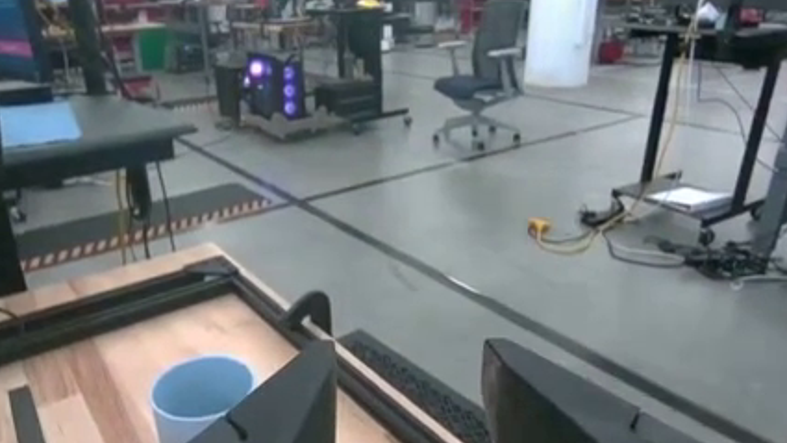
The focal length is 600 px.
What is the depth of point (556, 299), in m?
2.456
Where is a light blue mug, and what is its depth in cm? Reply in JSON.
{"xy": [199, 390], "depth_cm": 52.4}
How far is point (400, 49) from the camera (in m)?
6.024
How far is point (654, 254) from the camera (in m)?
2.788
